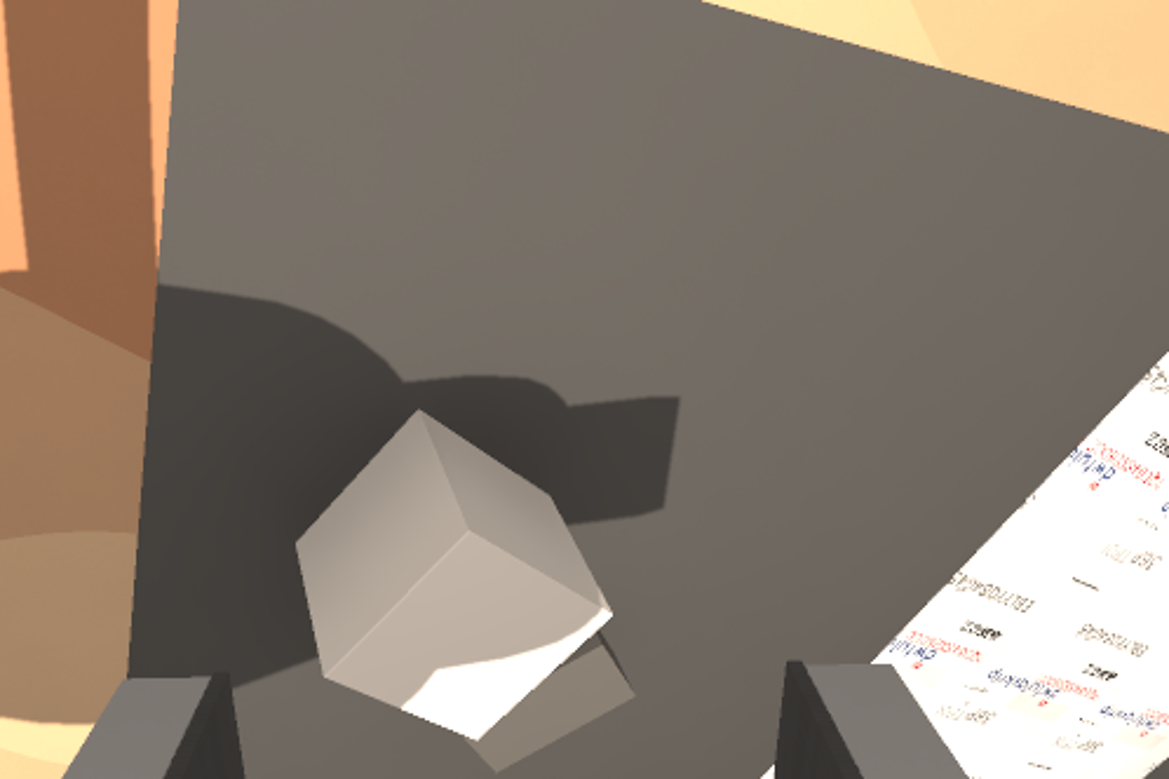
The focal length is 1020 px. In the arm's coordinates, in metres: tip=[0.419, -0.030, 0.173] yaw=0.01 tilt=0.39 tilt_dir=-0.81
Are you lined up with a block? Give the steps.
Block: at (557, 705)
Where the gripper would land: (380, 386)
Gap right in the image ≈ 0.035 m
Gap up in the image ≈ -0.094 m
Image right, in the arm's axes = (cos(yaw), sin(yaw)) = (cos(0.01), sin(0.01)) = (1.000, 0.010)
Image up, in the arm's axes = (-sin(yaw), cos(yaw)) = (-0.010, 1.000)
Move = gap right * image right + gap up * image up = 0.035 * (1.000, 0.010) + (-0.094) * (-0.010, 1.000) = (0.036, -0.094) m
Goal = tip + move = (0.419, -0.030) + (0.036, -0.094) = (0.455, -0.124) m
Length of the move = sqrt(0.036^2 + (-0.094)^2) = 0.101 m
Lined up (within 0.02 m)? 0.101 >= 0.02, so no
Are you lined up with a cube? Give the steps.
Cube: at (444, 583)
Where the gripper would land: (380, 386)
Gap right in the image ≈ 0.002 m
Gap up in the image ≈ -0.018 m
Image right, in the arm's axes = (cos(yaw), sin(yaw)) = (cos(0.01), sin(0.01)) = (1.000, 0.010)
Image up, in the arm's axes = (-sin(yaw), cos(yaw)) = (-0.010, 1.000)
Move = gap right * image right + gap up * image up = 0.002 * (1.000, 0.010) + (-0.018) * (-0.010, 1.000) = (0.002, -0.018) m
Goal = tip + move = (0.419, -0.030) + (0.002, -0.018) = (0.421, -0.048) m
Length of the move = sqrt(0.002^2 + (-0.018)^2) = 0.018 m
Lined up (within 0.02 m)? 0.018 < 0.02, so yes
